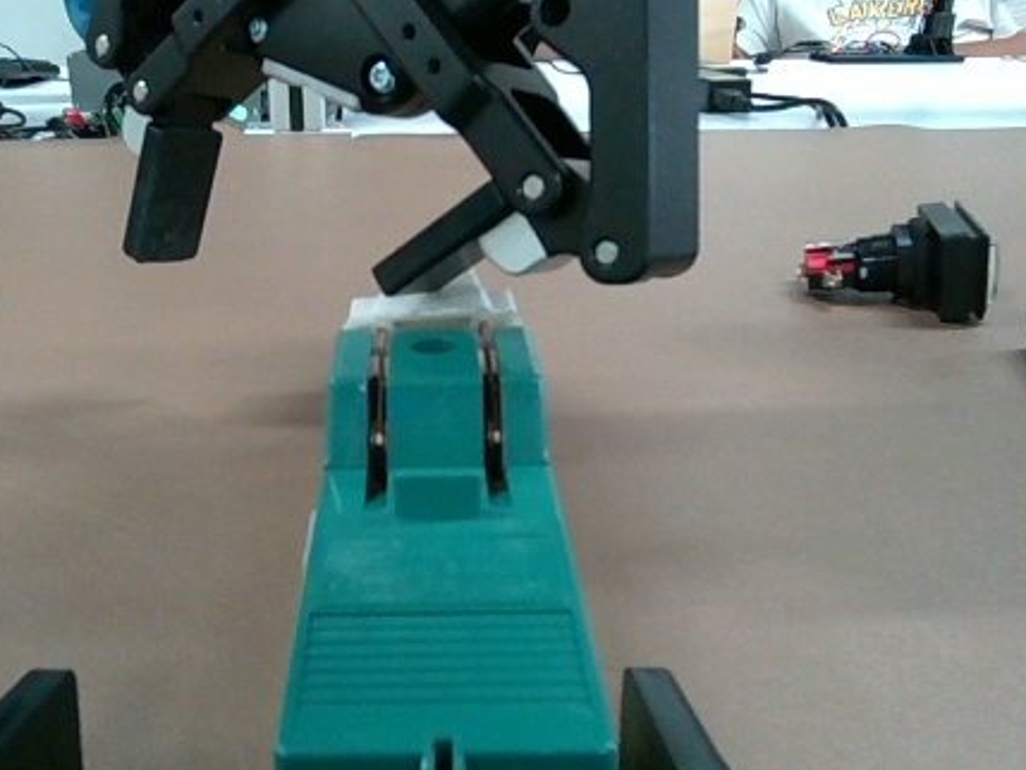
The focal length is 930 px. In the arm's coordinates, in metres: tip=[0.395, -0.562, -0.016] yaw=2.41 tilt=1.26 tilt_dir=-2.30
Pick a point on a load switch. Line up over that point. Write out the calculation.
Load switch: pixel (441, 625)
Where the gripper would land: (353, 721)
Gap right in the picture: about 0.015 m
Gap up in the picture: about -0.015 m, ignoring height (the point only appears above the landing spot because of the viewpoint)
Picture right, in the arm's axes = (cos(yaw), sin(yaw)) = (cos(2.41), sin(2.41)) = (-0.744, 0.668)
Picture up, in the arm's axes = (-sin(yaw), cos(yaw)) = (-0.668, -0.744)
Move = gap right * picture right + gap up * picture up = 0.015 * (-0.744, 0.668) + (-0.015) * (-0.668, -0.744) = (-0.001, 0.021) m
Goal = tip + move = (0.395, -0.562) + (-0.001, 0.021) = (0.394, -0.541) m
Length of the move = sqrt((-0.001)^2 + 0.021^2) = 0.021 m
Lined up before the move (within 0.02 m)? 0.021 >= 0.02, so no
